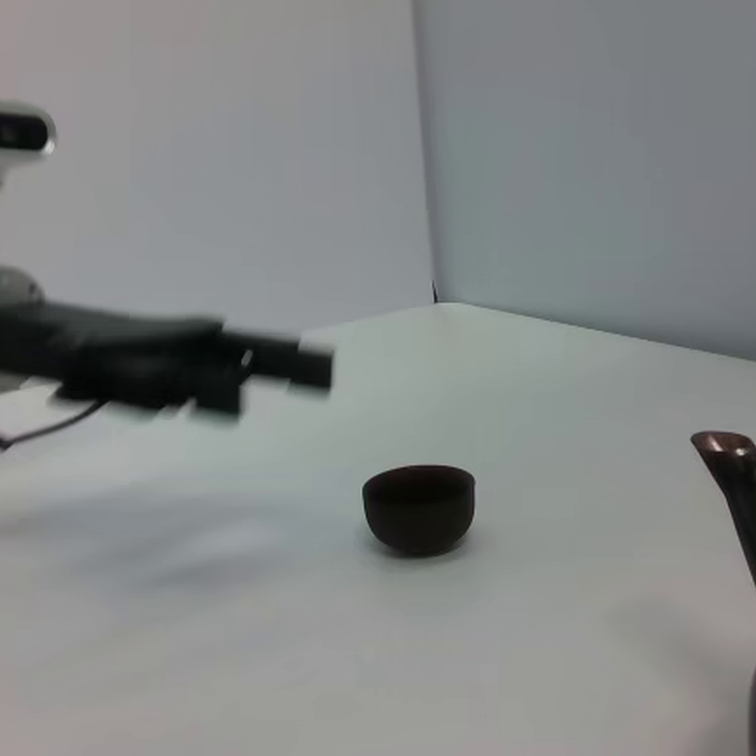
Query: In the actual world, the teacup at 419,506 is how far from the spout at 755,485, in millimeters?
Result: 186
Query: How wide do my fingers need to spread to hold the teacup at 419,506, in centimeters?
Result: 4.8
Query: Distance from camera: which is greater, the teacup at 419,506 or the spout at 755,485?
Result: teacup
